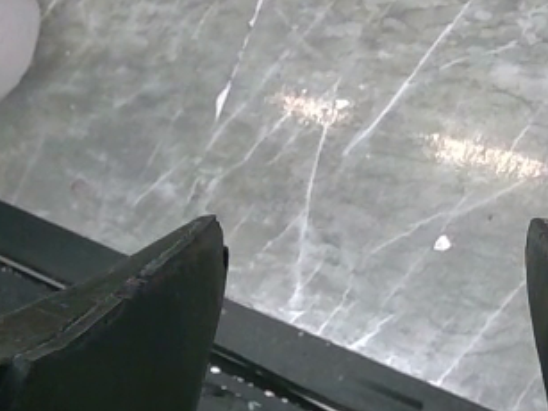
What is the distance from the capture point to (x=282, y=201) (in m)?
0.434

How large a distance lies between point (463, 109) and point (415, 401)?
0.162 metres

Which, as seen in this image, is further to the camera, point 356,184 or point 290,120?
point 290,120

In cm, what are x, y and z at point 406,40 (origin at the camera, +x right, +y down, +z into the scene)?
(7.9, -9.9, 41.0)

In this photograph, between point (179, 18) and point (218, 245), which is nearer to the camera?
point (218, 245)

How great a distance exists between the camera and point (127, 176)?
0.497 meters

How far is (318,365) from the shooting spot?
40.9 centimetres

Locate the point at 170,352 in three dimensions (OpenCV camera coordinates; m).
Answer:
(-0.016, 0.024, 0.121)

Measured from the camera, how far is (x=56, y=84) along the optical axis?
546mm

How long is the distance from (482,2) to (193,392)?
1.067 feet

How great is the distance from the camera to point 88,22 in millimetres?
542

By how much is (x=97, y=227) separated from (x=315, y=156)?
0.167m

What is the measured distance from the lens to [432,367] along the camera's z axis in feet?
1.218

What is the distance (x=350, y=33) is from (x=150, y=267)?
0.340 metres

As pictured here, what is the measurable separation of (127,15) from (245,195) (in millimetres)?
176

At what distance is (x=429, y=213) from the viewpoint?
38.5cm

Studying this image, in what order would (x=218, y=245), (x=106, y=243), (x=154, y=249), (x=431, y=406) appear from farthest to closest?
1. (x=106, y=243)
2. (x=431, y=406)
3. (x=218, y=245)
4. (x=154, y=249)

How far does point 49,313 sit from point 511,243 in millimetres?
302

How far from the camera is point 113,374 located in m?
0.099

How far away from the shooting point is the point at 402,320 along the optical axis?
0.383 metres

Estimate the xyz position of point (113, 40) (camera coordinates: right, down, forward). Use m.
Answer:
(-0.115, -0.120, 0.526)

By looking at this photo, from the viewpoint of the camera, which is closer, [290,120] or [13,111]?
[290,120]

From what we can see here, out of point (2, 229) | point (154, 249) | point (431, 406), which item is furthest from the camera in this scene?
point (2, 229)
